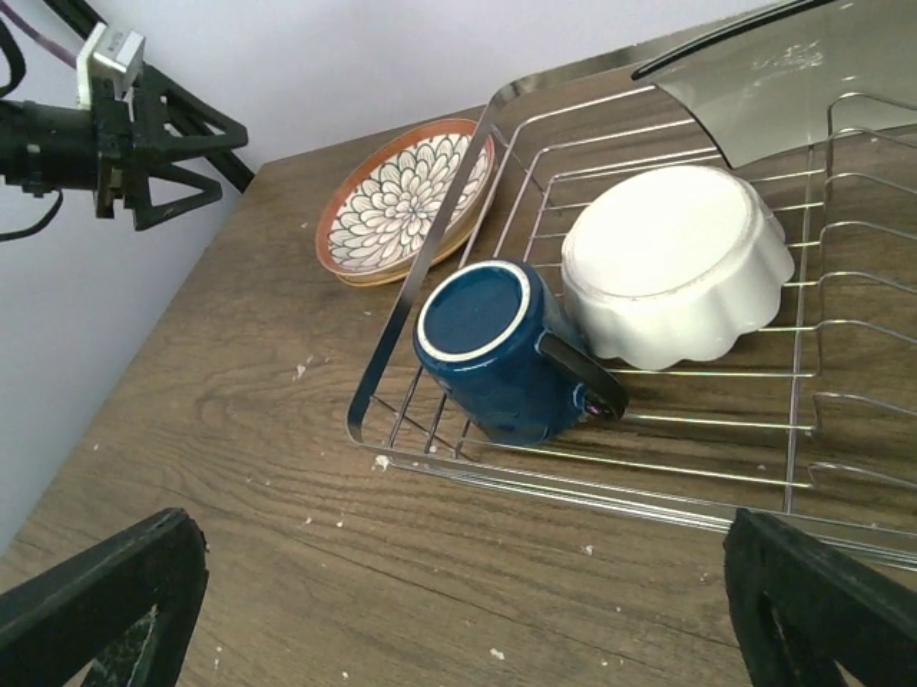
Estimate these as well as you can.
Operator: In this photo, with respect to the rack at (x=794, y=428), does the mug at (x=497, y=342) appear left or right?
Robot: left
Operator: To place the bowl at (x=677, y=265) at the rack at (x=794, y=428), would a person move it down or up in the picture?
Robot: down
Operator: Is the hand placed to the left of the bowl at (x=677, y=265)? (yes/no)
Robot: Yes
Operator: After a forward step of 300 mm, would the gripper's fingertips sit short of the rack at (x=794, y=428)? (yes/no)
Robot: No
